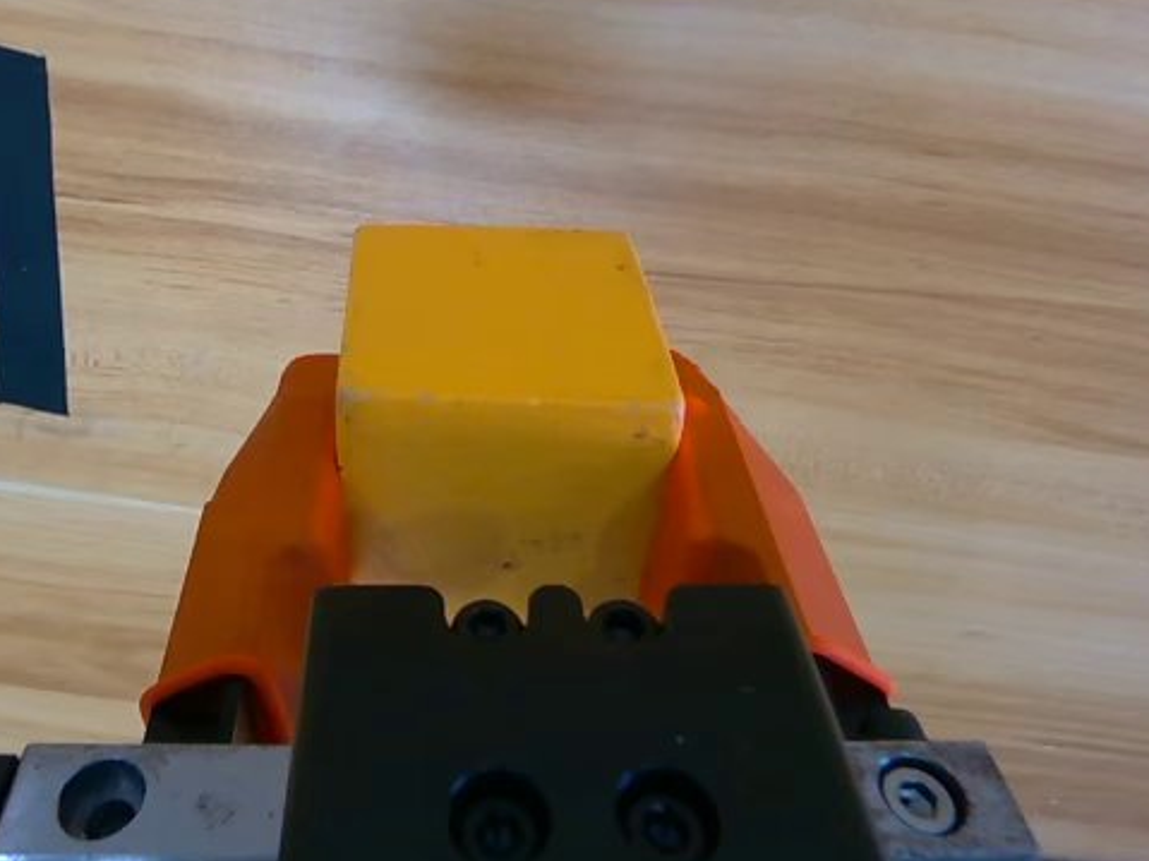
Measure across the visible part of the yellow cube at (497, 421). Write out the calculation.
Physical span ≈ 4.4 cm
Endpoints: (335, 416), (683, 427)
Span in the image = √((683 - 335)² + (427 - 416)²) = 348 px
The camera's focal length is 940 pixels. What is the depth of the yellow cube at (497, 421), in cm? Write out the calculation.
Depth = focal length · physical span / span in the image = 940 · 4.4 / 348 = 11.9 cm
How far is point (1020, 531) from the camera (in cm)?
27.3
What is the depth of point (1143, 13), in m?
0.202
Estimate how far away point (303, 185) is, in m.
0.231
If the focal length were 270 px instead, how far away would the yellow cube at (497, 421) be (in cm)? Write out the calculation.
Depth = focal length · physical span / span in the image = 270 · 4.4 / 348 = 3.4 cm
